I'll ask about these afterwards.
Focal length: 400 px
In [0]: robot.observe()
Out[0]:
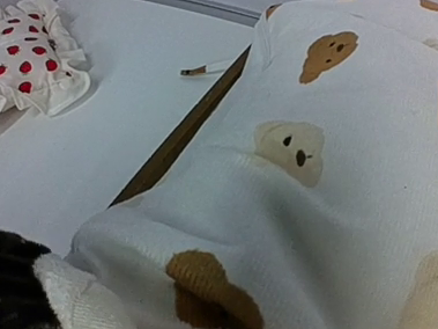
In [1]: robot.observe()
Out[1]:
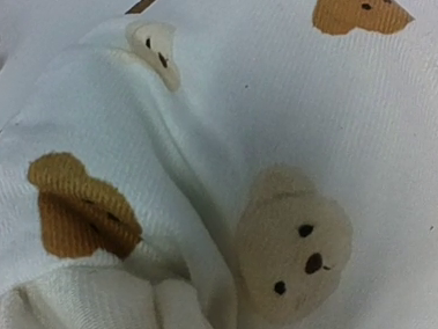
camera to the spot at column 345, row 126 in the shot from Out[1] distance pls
11.0 cm.
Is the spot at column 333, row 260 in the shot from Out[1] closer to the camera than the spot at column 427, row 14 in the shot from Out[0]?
Yep.
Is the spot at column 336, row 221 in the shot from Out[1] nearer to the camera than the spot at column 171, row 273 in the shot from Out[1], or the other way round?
The spot at column 171, row 273 in the shot from Out[1].
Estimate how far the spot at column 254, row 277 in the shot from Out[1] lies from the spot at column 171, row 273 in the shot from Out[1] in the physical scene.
2.8 cm.
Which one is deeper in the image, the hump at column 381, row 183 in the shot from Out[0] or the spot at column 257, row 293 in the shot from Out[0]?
The hump at column 381, row 183 in the shot from Out[0].
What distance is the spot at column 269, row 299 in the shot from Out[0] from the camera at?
9.1 cm.
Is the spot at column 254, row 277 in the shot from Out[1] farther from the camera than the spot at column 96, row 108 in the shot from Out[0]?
Nope.
